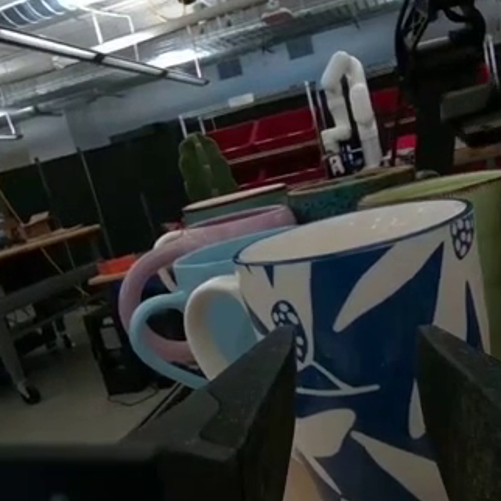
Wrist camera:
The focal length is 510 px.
Question: Check which is nearer my gripper tips — the lavender mug near <255, 220> or the blue mug near <366, 274>.
Answer: the blue mug

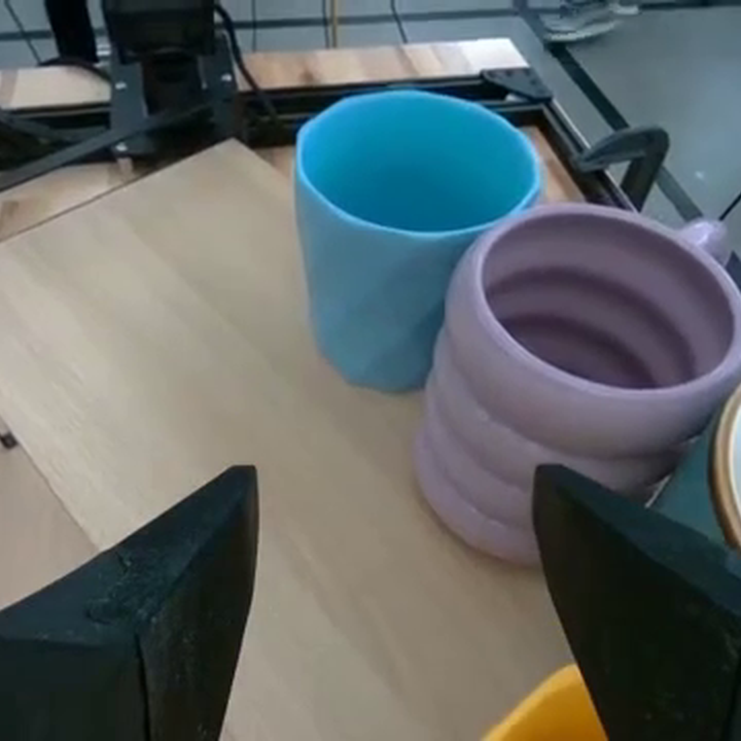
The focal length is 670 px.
Question: Check which is nearer my gripper tips — the lavender mug near <589, 361> or the blue mug near <416, 165>.
Answer: the lavender mug

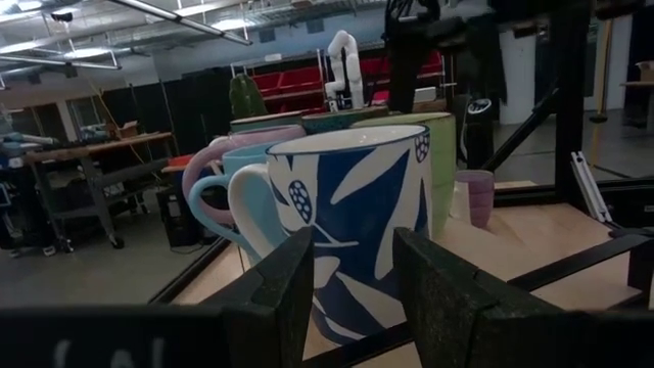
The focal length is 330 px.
Question: Check which is nearer my gripper tips — the blue mug near <348, 177> or the lavender mug near <252, 137>.
Answer: the blue mug

